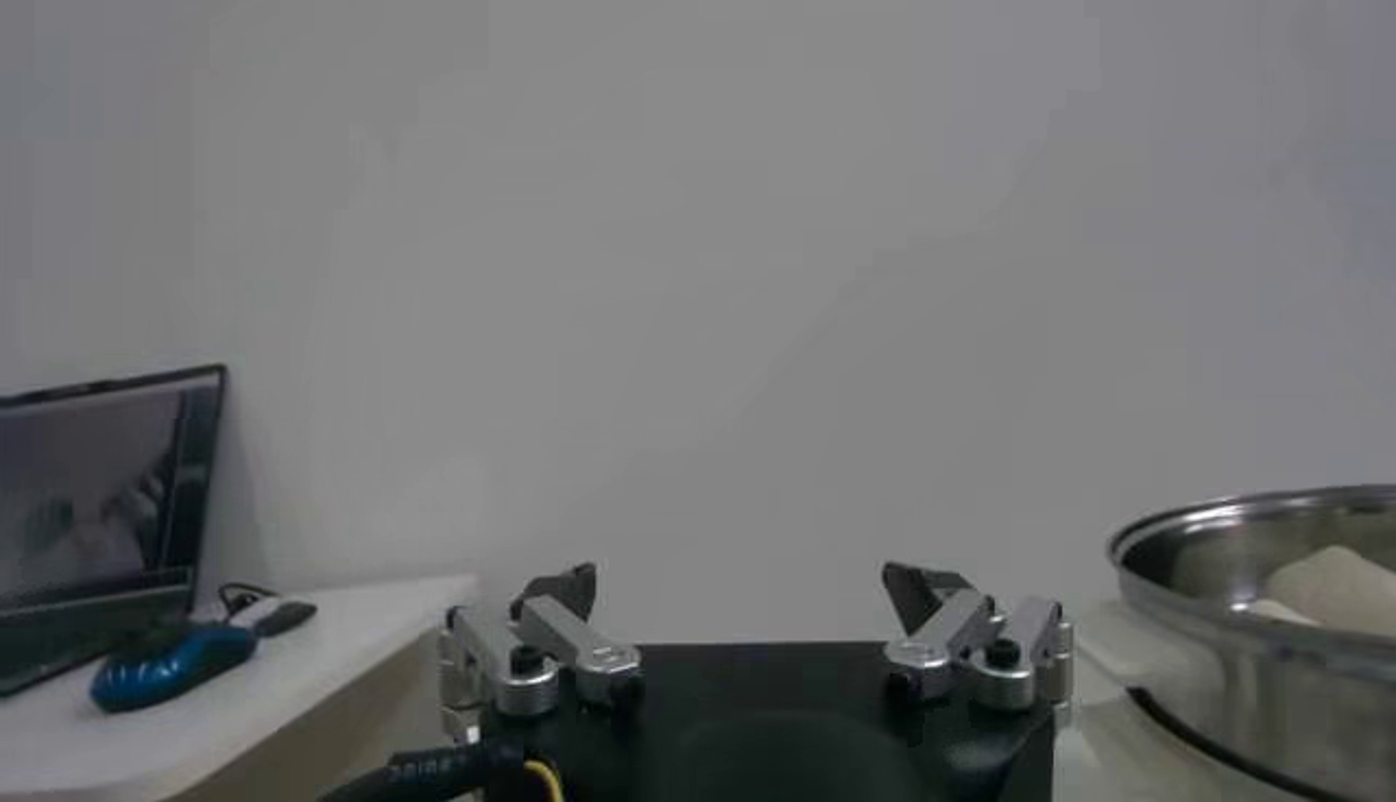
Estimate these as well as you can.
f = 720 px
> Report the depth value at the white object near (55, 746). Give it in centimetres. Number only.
37.8
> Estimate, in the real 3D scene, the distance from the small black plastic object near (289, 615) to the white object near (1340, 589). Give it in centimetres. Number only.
69.5
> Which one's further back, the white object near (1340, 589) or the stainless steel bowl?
white object
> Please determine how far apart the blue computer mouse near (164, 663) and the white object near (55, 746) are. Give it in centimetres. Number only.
5.7
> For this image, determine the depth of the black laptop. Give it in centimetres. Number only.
68.6
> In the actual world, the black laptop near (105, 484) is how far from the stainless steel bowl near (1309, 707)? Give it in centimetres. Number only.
91.5
